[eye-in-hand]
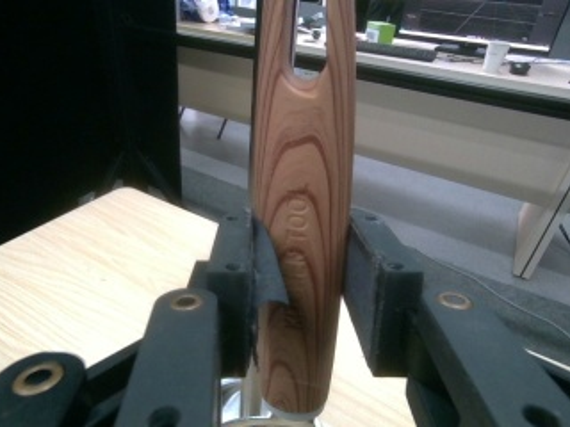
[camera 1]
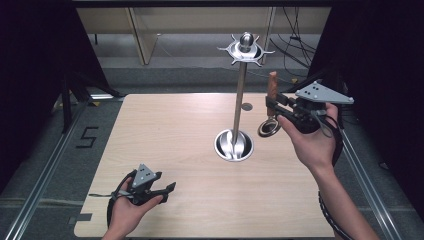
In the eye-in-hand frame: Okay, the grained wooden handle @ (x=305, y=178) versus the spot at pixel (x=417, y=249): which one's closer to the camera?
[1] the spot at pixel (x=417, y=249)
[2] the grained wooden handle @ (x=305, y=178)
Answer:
2
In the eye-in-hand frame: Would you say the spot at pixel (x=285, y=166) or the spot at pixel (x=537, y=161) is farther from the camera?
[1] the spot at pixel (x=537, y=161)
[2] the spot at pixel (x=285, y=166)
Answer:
1
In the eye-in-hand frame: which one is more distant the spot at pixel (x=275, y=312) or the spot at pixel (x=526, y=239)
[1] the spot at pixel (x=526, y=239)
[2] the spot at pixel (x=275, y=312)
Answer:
1
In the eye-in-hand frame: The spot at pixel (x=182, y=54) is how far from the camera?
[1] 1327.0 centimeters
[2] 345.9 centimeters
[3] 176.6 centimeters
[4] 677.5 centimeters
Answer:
3
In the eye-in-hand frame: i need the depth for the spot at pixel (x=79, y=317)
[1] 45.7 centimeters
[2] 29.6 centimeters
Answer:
1
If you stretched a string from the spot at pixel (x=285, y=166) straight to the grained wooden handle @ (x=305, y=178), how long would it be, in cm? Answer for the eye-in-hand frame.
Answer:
0.5 centimeters.
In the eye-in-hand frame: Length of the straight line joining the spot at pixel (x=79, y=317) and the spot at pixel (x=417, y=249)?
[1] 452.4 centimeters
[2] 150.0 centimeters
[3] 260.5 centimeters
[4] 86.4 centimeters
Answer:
2
